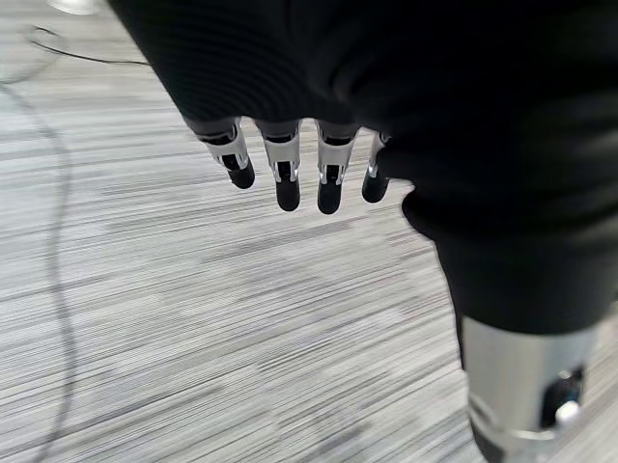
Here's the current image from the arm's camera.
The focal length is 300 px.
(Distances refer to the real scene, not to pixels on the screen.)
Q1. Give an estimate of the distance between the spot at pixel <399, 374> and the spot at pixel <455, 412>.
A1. My estimate is 12.3 centimetres.

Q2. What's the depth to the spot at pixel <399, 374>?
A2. It's roughly 58.6 centimetres from the lens.

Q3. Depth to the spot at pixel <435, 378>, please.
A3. I'd say 60.0 centimetres.

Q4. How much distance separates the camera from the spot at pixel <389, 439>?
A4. The depth is 52.7 centimetres.

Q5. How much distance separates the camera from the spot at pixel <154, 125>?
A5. Roughly 75.0 centimetres from the viewpoint.

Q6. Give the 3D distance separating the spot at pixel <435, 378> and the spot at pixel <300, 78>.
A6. Looks like 65.4 centimetres.

